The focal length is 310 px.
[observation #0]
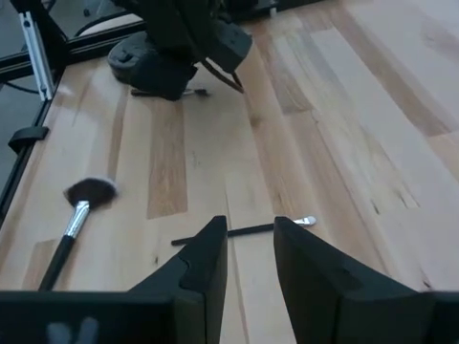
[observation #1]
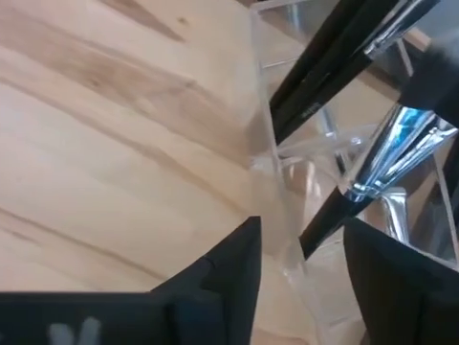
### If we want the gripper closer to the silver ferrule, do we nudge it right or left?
right

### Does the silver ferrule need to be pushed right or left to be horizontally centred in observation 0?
right

